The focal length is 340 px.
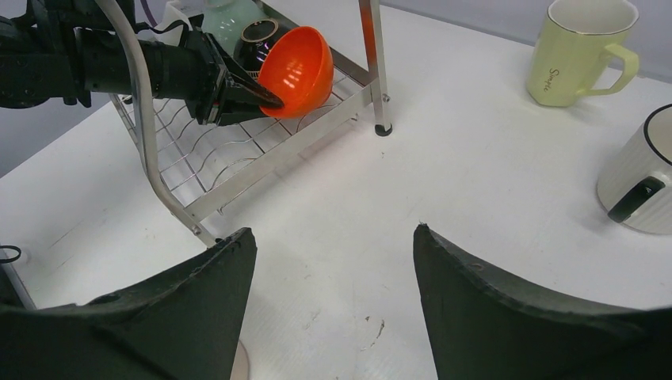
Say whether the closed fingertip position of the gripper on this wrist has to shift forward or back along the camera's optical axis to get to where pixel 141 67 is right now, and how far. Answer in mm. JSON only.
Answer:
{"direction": "forward", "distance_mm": 80}

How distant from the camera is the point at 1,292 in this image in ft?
1.359

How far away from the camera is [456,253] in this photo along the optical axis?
0.109m

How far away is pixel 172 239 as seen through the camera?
0.426 metres

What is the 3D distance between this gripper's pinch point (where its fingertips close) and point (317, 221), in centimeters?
25.8

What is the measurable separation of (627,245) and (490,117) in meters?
0.208

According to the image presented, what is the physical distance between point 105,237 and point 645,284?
604 mm

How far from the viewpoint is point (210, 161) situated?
0.491 metres

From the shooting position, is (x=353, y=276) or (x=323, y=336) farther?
(x=353, y=276)

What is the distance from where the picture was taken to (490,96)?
468 millimetres

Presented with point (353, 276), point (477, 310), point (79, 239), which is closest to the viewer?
point (477, 310)

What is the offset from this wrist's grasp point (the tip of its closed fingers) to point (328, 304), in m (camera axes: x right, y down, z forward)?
(-0.007, 0.096, 0.201)

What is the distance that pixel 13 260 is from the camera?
44.8 centimetres

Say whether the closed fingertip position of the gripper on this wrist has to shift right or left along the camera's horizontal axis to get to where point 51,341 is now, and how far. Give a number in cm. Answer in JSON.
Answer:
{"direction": "left", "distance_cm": 3.8}

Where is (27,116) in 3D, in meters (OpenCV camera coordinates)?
(-0.525, -0.130, 0.575)

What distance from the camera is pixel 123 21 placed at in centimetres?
20.7

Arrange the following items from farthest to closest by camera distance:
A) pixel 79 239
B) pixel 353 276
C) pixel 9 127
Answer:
pixel 9 127, pixel 79 239, pixel 353 276

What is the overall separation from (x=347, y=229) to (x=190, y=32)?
28.9 centimetres

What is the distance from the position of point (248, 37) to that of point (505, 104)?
0.355 metres

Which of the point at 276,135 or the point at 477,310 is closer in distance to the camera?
the point at 477,310

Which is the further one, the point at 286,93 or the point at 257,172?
the point at 286,93

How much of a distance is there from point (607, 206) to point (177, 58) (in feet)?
1.526

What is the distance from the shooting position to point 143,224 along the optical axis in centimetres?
44.6

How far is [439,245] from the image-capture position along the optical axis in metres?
0.116

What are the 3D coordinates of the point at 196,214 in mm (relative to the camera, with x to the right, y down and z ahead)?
(-148, 22, 360)

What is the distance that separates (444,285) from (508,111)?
1.370 ft

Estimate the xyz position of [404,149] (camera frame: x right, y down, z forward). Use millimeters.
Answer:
(88, -57, 445)
